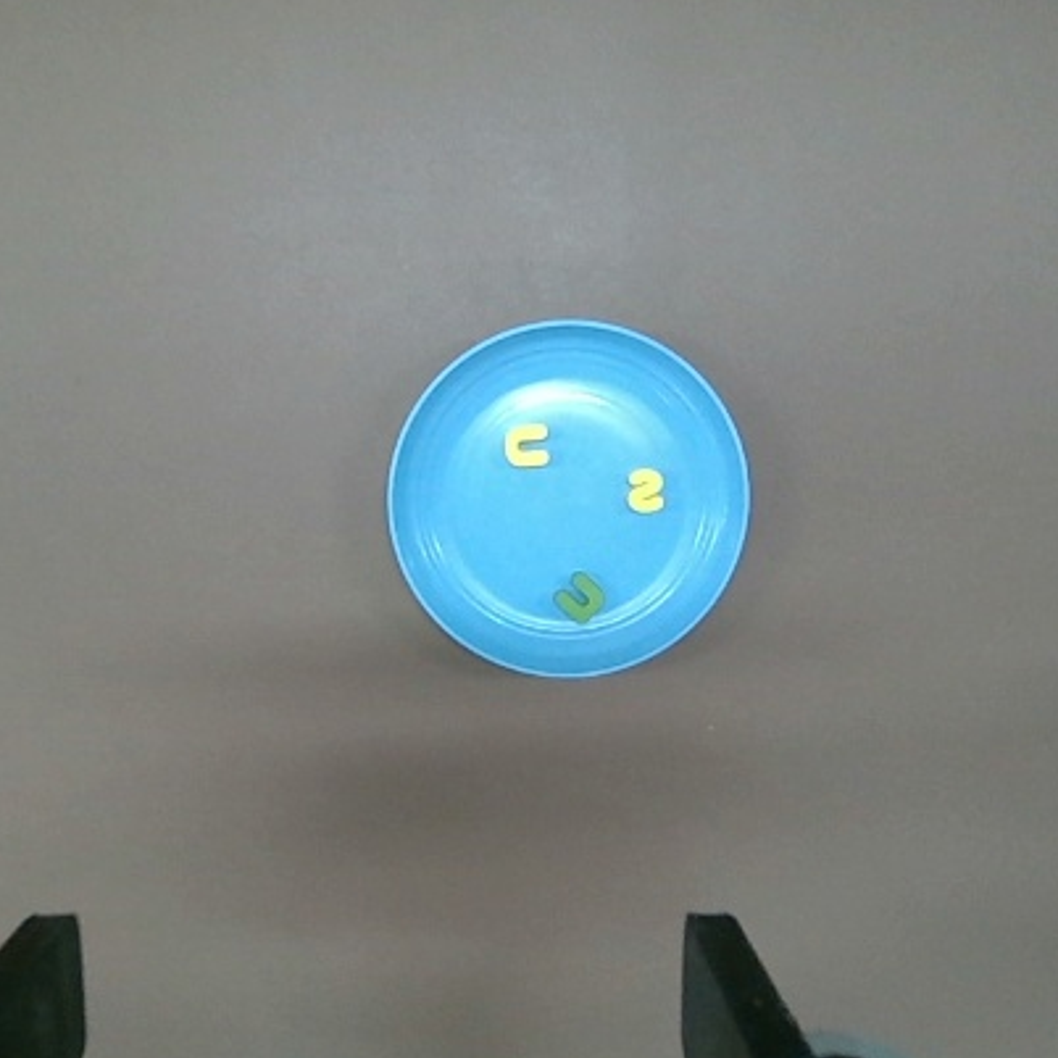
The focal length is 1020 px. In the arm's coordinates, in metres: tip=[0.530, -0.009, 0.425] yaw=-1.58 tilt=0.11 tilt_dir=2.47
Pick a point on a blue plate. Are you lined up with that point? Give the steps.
Blue plate: at (469, 527)
Spot straight below the gripper: (482, 529)
Gap right in the image ≈ -0.008 m
Gap up in the image ≈ 0.002 m
Image right, in the arm's axes = (cos(yaw), sin(yaw)) = (cos(-1.58), sin(-1.58)) = (-0.009, -1.000)
Image up, in the arm's axes = (-sin(yaw), cos(yaw)) = (1.000, -0.009)
Move = gap right * image right + gap up * image up = -0.008 * (-0.009, -1.000) + 0.002 * (1.000, -0.009) = (0.002, 0.008) m
New position = tip + move = (0.530, -0.009) + (0.002, 0.008) = (0.532, -0.001) m
Distance to move = sqrt(0.002^2 + 0.008^2) = 0.008 m
Lined up (within 0.02 m)? 0.008 < 0.02, so yes
